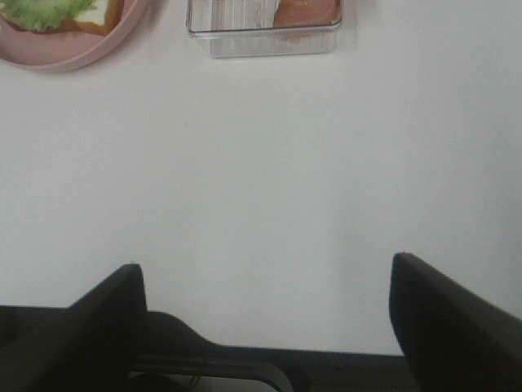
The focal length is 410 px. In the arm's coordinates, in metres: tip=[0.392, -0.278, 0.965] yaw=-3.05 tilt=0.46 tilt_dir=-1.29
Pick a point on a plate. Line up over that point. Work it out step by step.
Plate: pixel (60, 52)
Going straight down, the gripper lands at: (278, 242)
Gap right in the image ≈ -0.215 m
Gap up in the image ≈ 0.181 m
Image right, in the arm's axes = (cos(yaw), sin(yaw)) = (cos(-3.05), sin(-3.05)) = (-0.996, -0.091)
Image up, in the arm's axes = (-sin(yaw), cos(yaw)) = (0.091, -0.996)
Move = gap right × image right + gap up × image up = -0.215 × (-0.996, -0.091) + 0.181 × (0.091, -0.996) = (0.231, -0.161) m
Goal = tip + move = (0.392, -0.278) + (0.231, -0.161) = (0.623, -0.439) m
Length of the move = √(0.231² + (-0.161)²) = 0.282 m
Lined up already (within 0.02 m)? 0.282 ≥ 0.02, so no
